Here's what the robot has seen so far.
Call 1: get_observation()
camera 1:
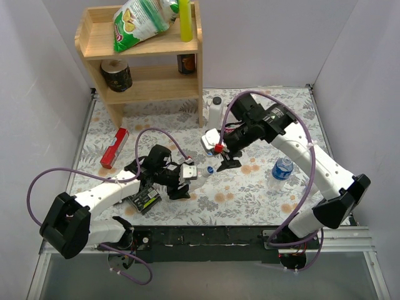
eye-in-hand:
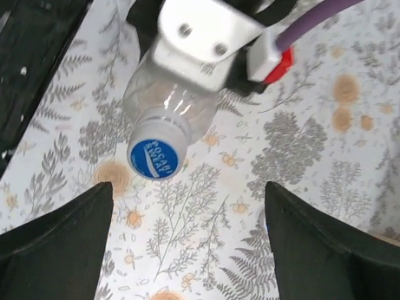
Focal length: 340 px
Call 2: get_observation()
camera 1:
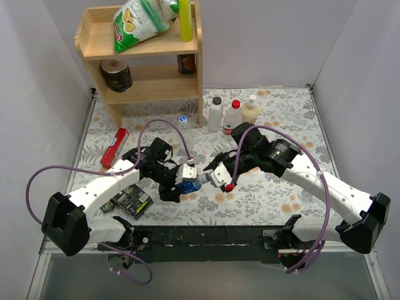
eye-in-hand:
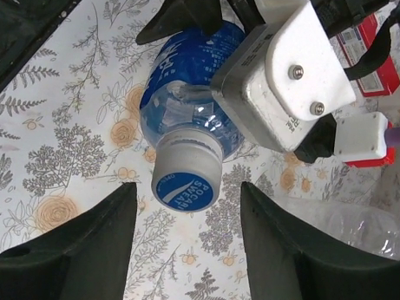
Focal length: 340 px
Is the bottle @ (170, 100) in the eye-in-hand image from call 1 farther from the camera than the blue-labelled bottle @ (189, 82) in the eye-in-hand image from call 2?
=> yes
